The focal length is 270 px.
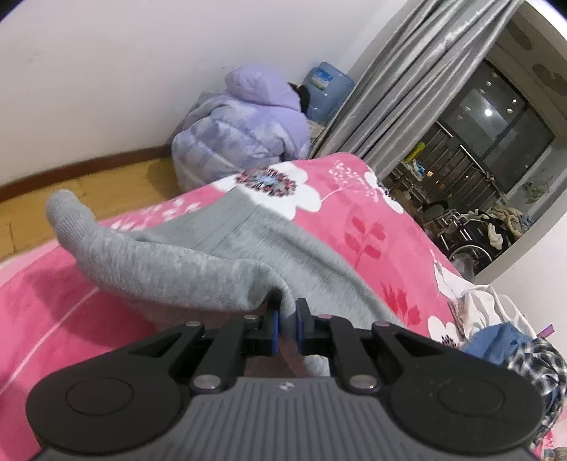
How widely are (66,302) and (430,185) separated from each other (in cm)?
340.2

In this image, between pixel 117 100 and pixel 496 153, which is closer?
pixel 117 100

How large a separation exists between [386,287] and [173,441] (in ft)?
1.650

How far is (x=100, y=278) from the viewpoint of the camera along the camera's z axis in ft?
0.426

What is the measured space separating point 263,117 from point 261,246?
629 mm

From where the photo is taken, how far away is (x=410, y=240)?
71.9 centimetres

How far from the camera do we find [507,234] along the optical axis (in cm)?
158.5

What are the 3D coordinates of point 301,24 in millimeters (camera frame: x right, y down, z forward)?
(77, -1060, 957)

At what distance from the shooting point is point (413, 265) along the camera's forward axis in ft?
2.058

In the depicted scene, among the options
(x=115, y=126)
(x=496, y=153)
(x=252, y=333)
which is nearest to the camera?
(x=252, y=333)

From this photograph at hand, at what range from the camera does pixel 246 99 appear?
80.5 cm

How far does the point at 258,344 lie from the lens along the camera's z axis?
0.095m

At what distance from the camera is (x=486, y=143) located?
2360 mm

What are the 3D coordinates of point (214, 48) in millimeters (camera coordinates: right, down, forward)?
(-284, -774, 819)

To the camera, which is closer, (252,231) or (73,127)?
(252,231)

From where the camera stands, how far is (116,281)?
0.132 m

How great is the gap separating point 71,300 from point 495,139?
3.709 metres

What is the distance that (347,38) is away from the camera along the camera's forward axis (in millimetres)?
1239

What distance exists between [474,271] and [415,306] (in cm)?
181.0

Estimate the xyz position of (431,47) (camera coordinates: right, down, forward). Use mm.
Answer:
(896, -1200, 1104)

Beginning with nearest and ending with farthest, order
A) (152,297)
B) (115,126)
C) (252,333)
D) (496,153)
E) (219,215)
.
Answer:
1. (252,333)
2. (152,297)
3. (219,215)
4. (115,126)
5. (496,153)

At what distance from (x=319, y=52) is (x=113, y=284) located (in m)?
1.613

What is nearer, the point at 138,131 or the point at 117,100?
the point at 117,100
